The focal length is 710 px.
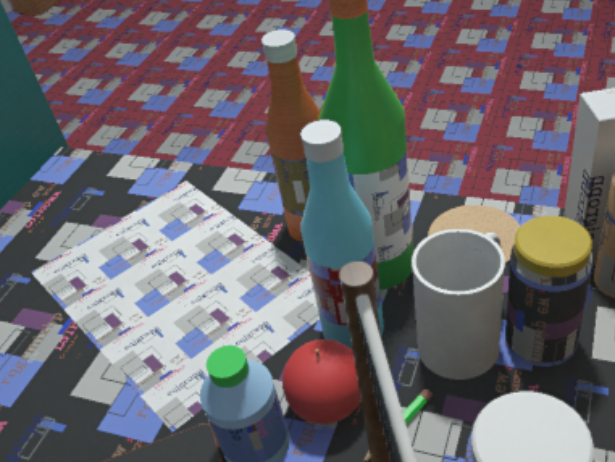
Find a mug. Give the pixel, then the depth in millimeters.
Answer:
(460, 317), 571 millimeters

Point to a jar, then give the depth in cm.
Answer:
(548, 289), 55.2 cm

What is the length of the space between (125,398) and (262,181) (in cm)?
32.3

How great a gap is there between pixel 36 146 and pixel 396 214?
0.54 metres

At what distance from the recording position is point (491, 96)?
6.691ft

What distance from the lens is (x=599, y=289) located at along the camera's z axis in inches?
26.50

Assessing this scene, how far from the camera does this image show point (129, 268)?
31.57 inches

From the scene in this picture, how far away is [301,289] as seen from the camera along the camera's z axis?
73.9 centimetres

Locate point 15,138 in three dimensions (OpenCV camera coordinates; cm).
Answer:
(-36.7, -11.6, 92.6)

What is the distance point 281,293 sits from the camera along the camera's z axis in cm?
74.0

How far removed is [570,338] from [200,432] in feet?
1.08

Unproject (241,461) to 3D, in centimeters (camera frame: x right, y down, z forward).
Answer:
(-5.4, 18.7, 58.0)

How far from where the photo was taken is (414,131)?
77.40 inches

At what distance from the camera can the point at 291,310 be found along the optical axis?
0.72 meters

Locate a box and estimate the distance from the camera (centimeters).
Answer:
[601, 154], 60.6 centimeters

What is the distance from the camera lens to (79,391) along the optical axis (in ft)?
2.25
